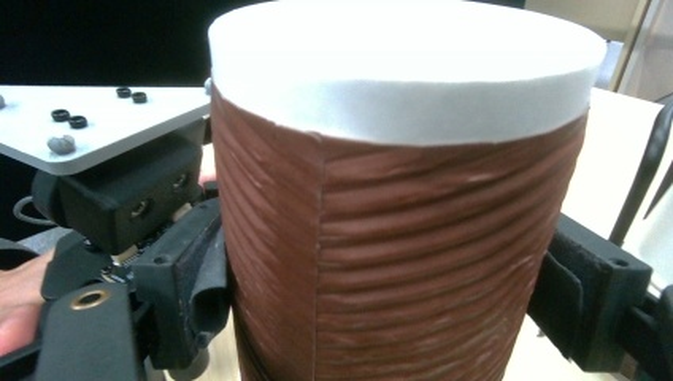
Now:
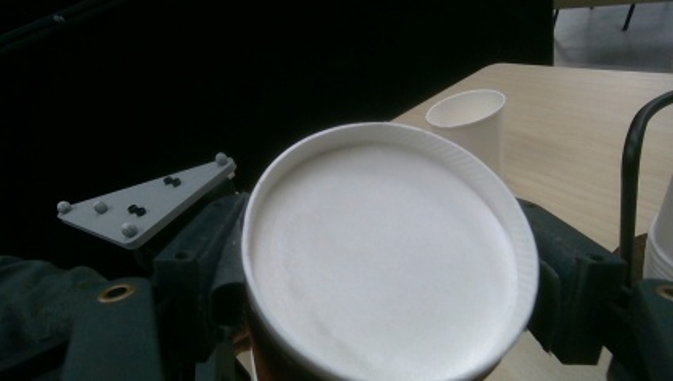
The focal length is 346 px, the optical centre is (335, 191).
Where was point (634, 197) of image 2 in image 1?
[641, 203]
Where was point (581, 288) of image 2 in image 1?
on the gripper
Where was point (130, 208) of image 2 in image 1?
moved
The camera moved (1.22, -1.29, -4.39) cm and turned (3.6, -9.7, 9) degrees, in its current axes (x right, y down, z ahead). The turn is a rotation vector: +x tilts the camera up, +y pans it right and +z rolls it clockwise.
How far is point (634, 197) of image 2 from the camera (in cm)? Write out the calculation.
Match in image 1: (641, 203)
Lens distortion: small
Without the rotation = (641, 203) rotated by (-3.6, 9.7, -9) degrees = (764, 167)
Shift in x = 764 - 634 = 130 px
Pixels from centre = 764 - 335 = 429 px
Depth = (focal length * move right - pixels from centre * move ahead) / shift = (346 * 1.22 - 429 * (-4.39)) / 130 = (422.12 - (-1883.31)) / 130 = 2305.43 / 130 = 17.7 cm
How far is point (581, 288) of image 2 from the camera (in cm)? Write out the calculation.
Match in image 1: it moves with the camera, so can't triangulate
Depth: about 6.8 cm
